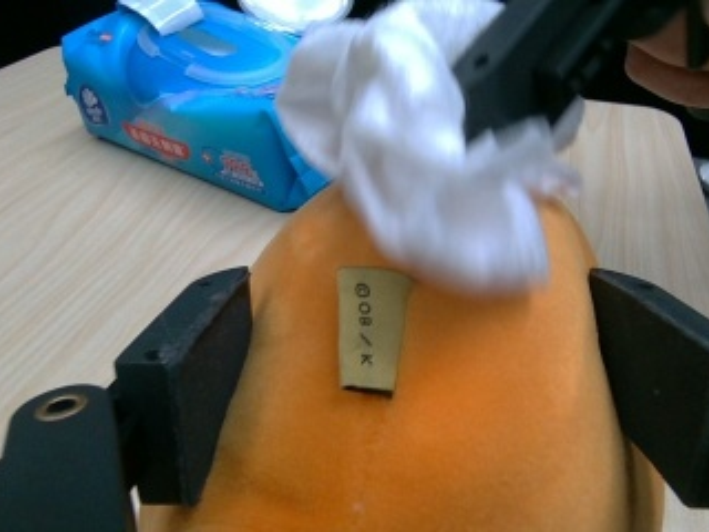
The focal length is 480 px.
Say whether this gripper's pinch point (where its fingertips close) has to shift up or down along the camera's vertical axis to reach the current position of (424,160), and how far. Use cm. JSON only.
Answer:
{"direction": "up", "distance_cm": 2.4}

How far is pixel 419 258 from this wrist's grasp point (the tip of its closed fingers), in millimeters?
33

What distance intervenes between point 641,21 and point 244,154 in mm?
208

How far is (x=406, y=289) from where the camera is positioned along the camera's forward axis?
3.20 inches

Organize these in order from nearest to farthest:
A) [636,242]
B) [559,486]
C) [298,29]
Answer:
[559,486], [636,242], [298,29]

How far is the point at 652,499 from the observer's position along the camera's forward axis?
80 mm

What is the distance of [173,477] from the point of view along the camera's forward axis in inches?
2.69

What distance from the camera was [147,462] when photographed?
0.068 meters

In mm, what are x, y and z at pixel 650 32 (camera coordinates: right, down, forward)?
(57, -45, 90)

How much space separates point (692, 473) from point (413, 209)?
0.185 ft

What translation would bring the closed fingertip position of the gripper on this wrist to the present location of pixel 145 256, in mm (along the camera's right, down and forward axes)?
(-126, -13, 148)

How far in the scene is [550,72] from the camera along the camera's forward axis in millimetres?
80

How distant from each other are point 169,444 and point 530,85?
0.265 feet

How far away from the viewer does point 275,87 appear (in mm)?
263

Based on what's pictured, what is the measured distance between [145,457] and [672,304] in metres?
0.085

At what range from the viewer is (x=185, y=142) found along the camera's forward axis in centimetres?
28.3

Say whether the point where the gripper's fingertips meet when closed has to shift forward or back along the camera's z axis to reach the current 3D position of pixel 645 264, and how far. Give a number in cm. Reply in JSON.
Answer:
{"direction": "forward", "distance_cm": 12.6}

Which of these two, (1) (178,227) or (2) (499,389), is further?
(1) (178,227)

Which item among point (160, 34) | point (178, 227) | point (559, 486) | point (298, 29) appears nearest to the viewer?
point (559, 486)

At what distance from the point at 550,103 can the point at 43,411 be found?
0.092m

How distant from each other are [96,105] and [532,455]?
34.2cm

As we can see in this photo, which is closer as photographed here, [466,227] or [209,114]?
[466,227]

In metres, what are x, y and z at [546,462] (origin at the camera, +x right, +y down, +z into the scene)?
(0.028, 0.029, 0.069)

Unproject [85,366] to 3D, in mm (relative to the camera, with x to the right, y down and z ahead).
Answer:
(-115, 43, 209)

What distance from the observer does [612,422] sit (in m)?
0.078

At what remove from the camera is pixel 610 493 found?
0.071 m

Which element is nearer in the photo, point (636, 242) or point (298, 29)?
point (636, 242)
